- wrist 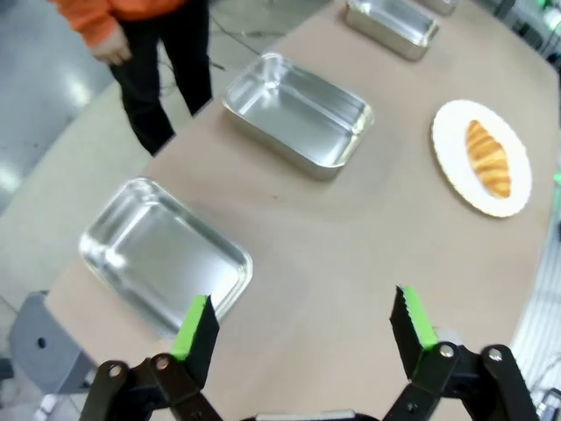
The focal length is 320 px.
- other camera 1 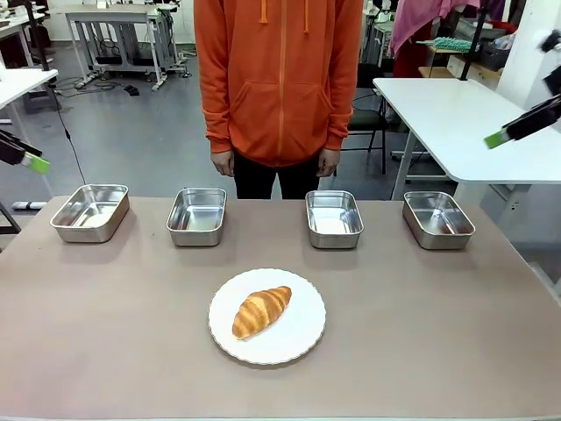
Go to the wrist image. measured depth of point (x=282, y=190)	42 cm
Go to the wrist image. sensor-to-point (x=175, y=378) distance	9 cm
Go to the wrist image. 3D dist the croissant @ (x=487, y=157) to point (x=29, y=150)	201 cm
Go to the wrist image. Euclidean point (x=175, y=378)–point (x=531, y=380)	74 cm
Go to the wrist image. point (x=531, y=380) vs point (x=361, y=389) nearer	Point (x=361, y=389)
